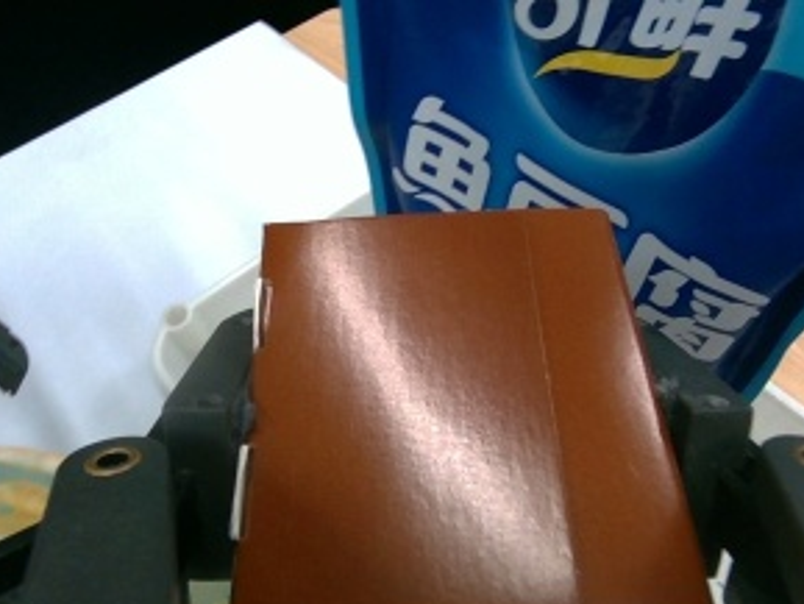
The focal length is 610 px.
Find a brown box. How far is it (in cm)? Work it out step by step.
Location: (454, 432)
Edge pixels: (249, 437), (663, 421)
Size in the image = √((663 - 249)² + (437 - 421)²) = 414 px
Actual size ≈ 5.4 cm
Depth = focal length · actual size / size in the image = 610 · 5.4 / 414 = 8.0 cm
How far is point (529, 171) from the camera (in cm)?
17.4
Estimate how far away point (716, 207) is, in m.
0.14
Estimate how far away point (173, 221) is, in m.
0.40
